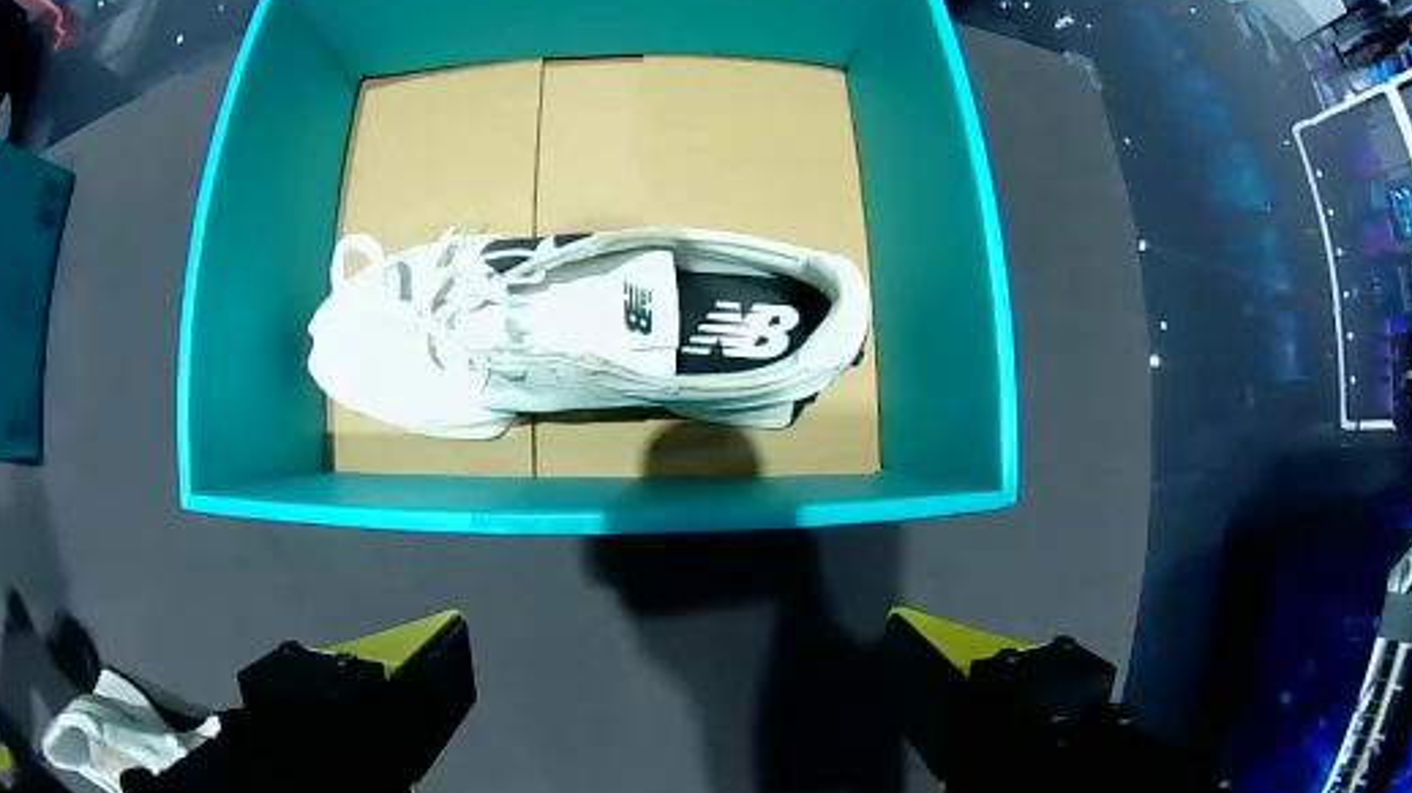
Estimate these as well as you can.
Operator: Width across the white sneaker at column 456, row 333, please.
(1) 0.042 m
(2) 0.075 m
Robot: (2)
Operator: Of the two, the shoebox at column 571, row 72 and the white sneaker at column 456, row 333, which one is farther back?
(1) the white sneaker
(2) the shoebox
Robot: (2)
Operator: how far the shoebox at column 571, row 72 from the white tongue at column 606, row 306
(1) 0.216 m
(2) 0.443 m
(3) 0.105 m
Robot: (1)
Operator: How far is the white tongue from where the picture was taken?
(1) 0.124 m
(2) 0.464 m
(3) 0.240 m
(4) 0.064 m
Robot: (3)
